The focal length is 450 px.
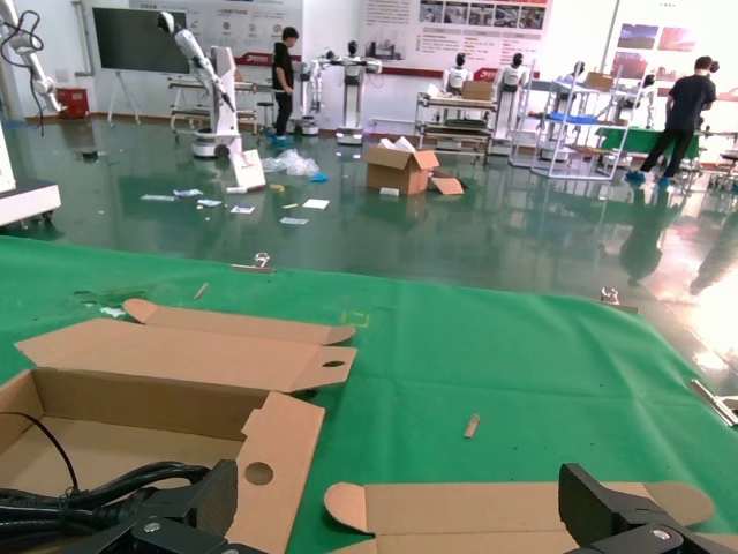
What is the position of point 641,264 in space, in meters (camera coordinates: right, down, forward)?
(1.777, -0.099, 2.948)

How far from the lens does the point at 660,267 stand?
9.590 feet

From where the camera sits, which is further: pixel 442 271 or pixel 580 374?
pixel 442 271

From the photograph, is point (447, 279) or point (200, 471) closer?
point (200, 471)

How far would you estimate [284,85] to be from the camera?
16.979 ft

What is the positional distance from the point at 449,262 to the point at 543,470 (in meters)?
2.440

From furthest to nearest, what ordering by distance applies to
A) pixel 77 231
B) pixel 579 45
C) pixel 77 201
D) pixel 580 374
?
pixel 579 45 > pixel 77 201 > pixel 77 231 > pixel 580 374

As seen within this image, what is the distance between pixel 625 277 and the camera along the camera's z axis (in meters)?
2.732

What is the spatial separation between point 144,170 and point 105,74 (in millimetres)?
2447

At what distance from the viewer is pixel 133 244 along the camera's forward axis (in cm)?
271.4

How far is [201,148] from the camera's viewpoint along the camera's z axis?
4.630 metres

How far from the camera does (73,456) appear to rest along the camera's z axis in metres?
0.374

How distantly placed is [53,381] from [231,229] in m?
2.771

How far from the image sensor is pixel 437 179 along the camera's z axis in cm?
422.9

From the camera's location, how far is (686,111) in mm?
4473

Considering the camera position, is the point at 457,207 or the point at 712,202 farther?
the point at 712,202

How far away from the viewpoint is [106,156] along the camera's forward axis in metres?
4.448

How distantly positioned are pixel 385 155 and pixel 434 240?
4.056ft

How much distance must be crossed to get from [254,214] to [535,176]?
312.8cm

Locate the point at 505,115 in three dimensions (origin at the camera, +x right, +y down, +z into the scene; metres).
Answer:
(1.572, -1.920, 5.272)

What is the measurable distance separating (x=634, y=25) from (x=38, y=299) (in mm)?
6112

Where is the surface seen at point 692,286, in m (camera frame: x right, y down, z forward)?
(1.917, 0.041, 2.670)

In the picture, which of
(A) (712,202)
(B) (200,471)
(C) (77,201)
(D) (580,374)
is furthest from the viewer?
(A) (712,202)
